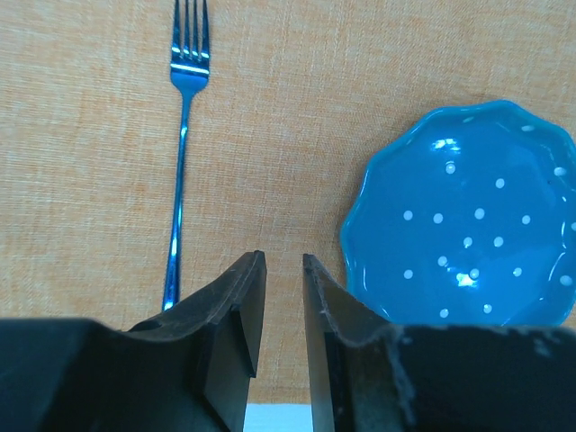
the blue dotted plate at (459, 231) depth (centimeters) = 25.9
the blue dotted plate left-right relation to gripper = right
the blue fork separation from fingertips (centimeters) = 14.8
